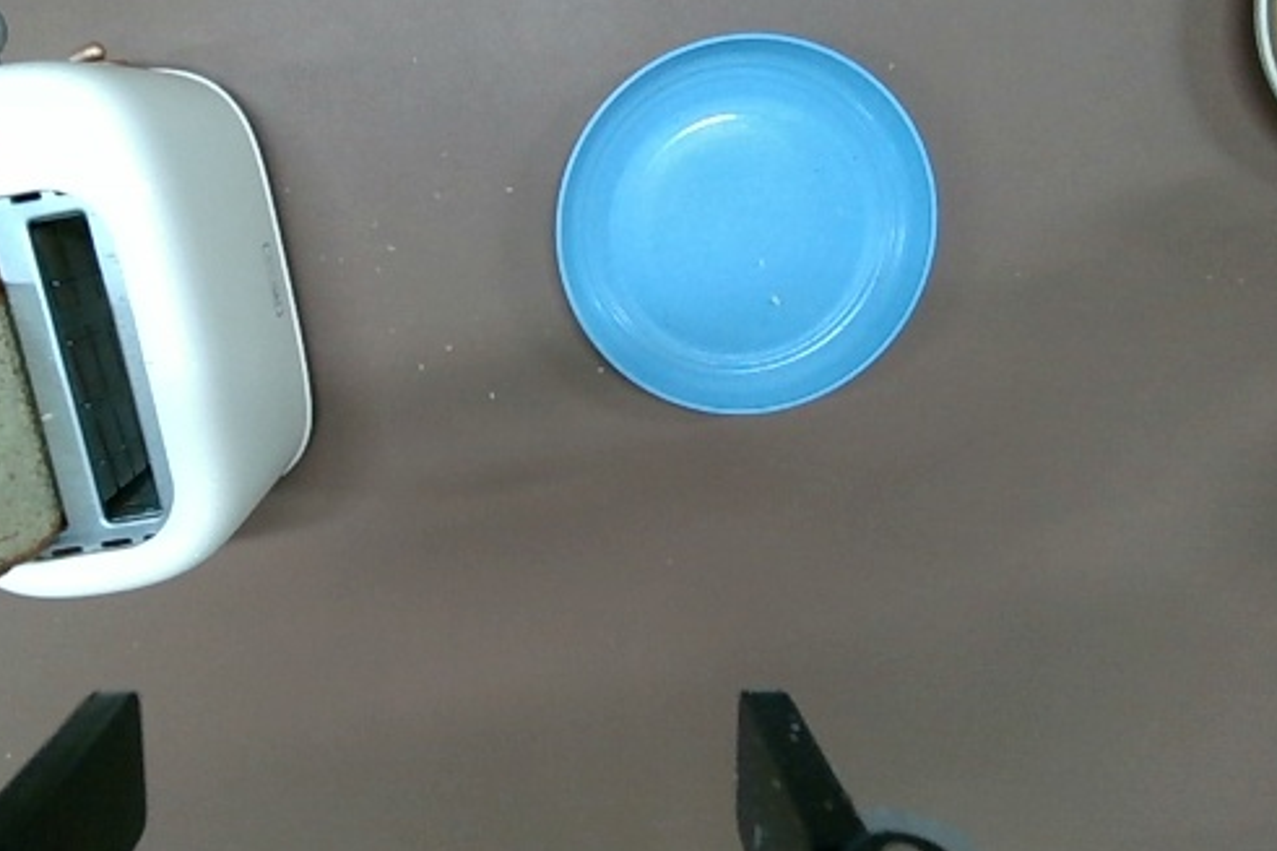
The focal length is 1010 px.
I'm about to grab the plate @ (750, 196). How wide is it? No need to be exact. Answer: roughly 20 cm
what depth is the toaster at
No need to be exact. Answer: roughly 39 cm
